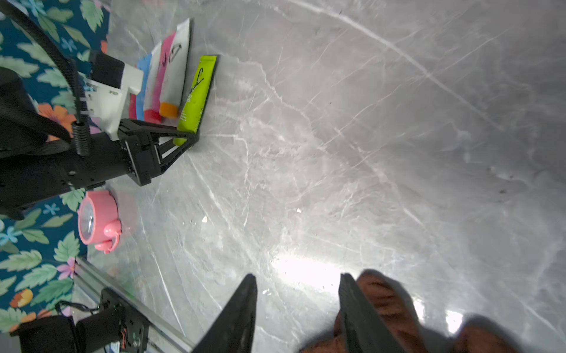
Question: What translation vector, in m, points from the camera to the white toothpaste tube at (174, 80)? Axes: x right, y down, z forward.
Answer: (-0.212, -0.158, 0.362)

